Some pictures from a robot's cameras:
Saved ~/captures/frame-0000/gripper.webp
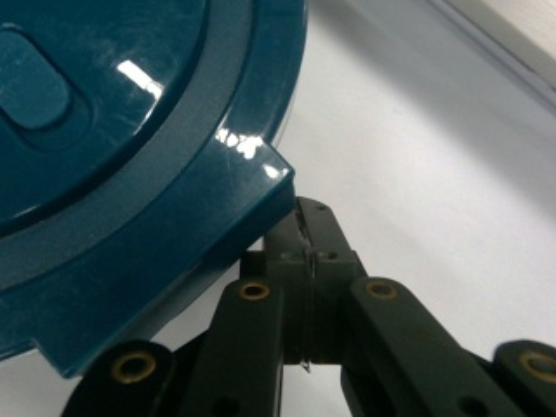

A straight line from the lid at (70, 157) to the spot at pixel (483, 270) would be 14.8 cm long.
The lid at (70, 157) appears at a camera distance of 6.6 cm.
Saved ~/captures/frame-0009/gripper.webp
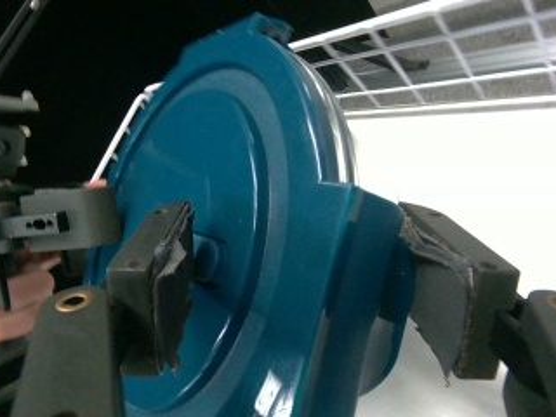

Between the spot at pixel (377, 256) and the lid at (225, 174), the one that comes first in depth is the spot at pixel (377, 256).
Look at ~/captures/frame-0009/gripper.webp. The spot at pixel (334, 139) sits 8.7 cm from the camera.
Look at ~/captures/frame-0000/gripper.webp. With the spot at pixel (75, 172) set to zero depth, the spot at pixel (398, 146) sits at 9.1 cm.
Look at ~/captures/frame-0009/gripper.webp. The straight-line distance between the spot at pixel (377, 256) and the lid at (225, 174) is 5.0 cm.
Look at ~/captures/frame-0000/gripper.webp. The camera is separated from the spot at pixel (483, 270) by 15.0 cm.
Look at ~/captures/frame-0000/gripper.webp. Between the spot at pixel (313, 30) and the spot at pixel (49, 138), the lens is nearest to the spot at pixel (49, 138).
